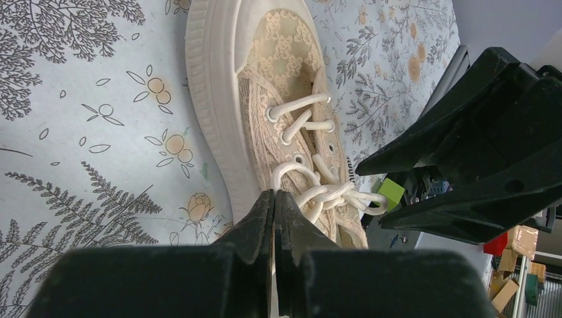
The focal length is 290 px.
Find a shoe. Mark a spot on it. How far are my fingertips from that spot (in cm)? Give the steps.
Where the fingertips would meet: at (278, 198), depth: about 14.9 cm
Shoe: at (256, 69), depth: about 16.4 cm
Forward = object depth - fingertip depth = 16.4 - 14.9 = 1.5 cm
Right of the fingertips: about -1.3 cm
Down from the fingertips: about -7.2 cm
Total distance = sqrt(forward^2 + right^2 + down^2) = sqrt(1.5^2 + (-1.3)^2 + (-7.2)^2) = 7.5 cm
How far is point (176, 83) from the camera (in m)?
0.178
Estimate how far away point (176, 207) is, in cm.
17.9
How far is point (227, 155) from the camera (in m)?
0.177
